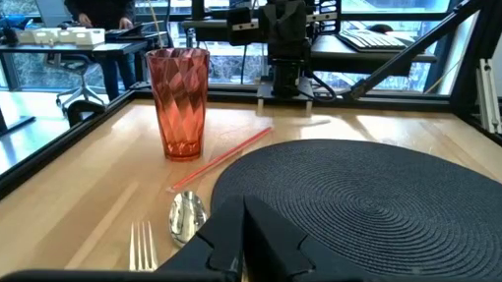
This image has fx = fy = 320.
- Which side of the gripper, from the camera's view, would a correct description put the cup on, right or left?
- Left
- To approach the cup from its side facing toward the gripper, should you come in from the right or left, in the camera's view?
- Right
